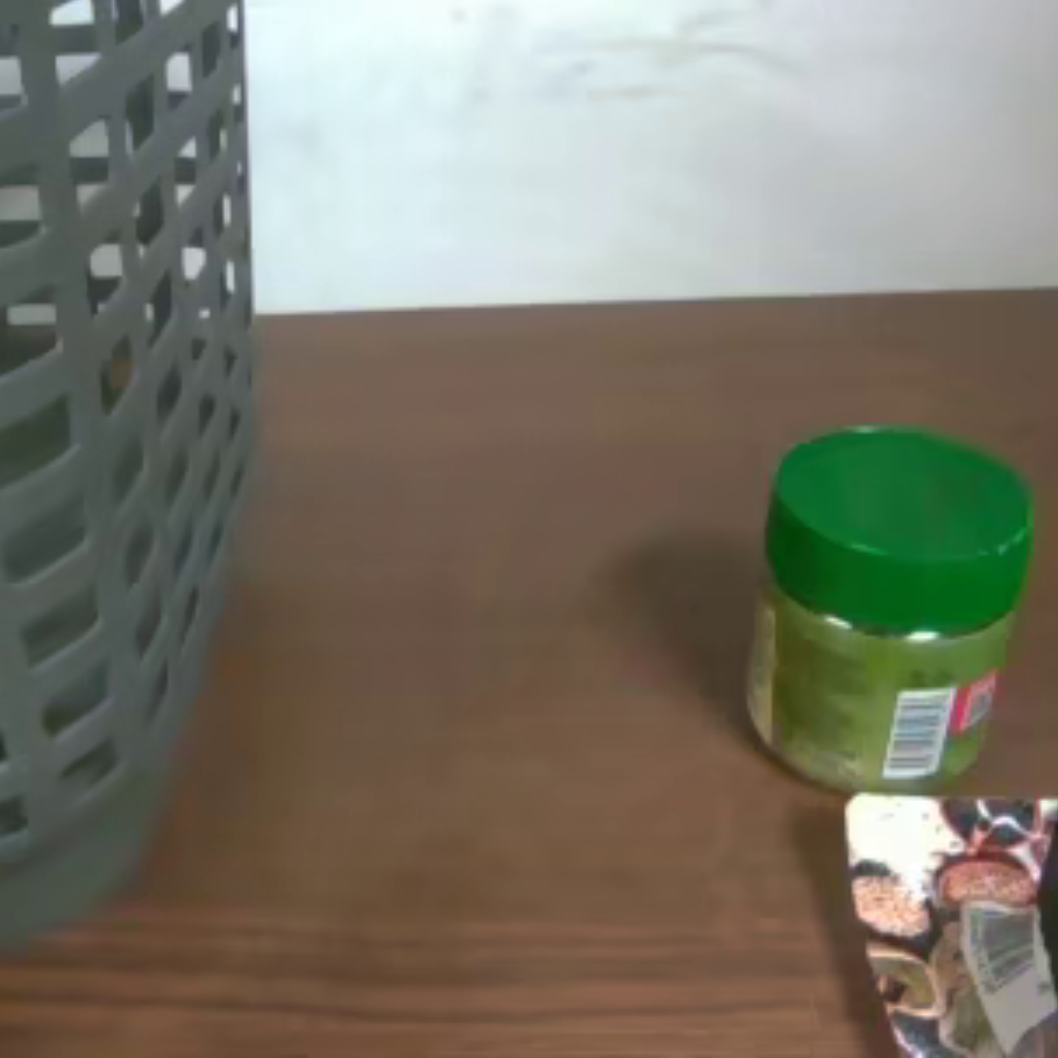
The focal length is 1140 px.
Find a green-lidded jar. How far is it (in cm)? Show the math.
Location: (899, 535)
Opposite edges: (766, 590), (1007, 630)
Apparent size = √((1007 - 766)² + (630 - 590)²) = 244 px
Physical size ≈ 5.9 cm
Depth = focal length · physical size / apparent size = 1140 · 5.9 / 244 = 27.6 cm
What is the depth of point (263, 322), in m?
0.61
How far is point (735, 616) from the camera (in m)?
0.38
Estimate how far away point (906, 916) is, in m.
0.26
